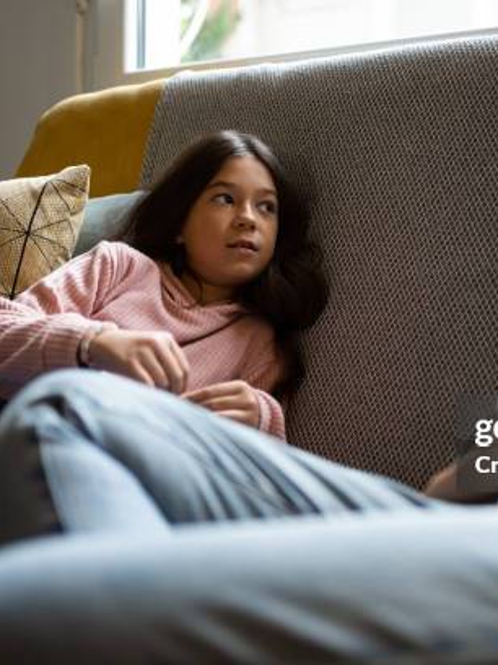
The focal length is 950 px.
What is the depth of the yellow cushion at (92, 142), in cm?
172.2
